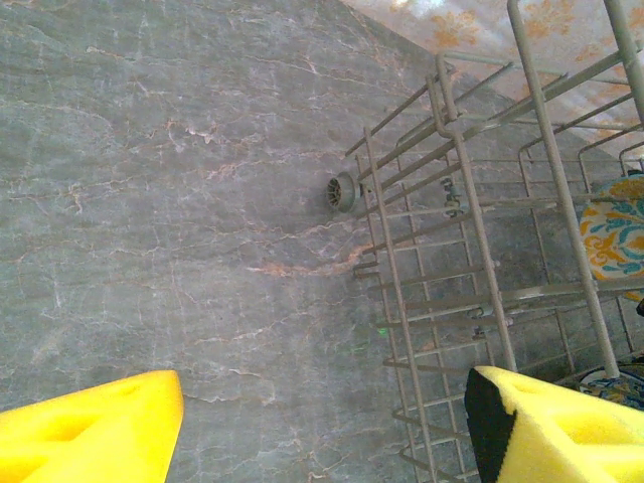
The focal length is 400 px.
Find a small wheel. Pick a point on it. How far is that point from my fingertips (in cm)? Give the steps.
Where the fingertips would meet: pixel (322, 389), depth ≈ 9.4 cm
Small wheel: pixel (342, 191), depth ≈ 33.1 cm
Forward = object depth - fingertip depth = 33.1 - 9.4 = 23.7 cm
Right of the fingertips ≈ 2.0 cm
Down from the fingertips ≈ -7.7 cm
Straight-line distance = √(forward² + right² + down²) = √(23.7² + 2.0² + (-7.7)²) = 25.0 cm
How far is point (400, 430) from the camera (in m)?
0.34
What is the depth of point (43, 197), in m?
0.27
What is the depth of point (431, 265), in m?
0.40
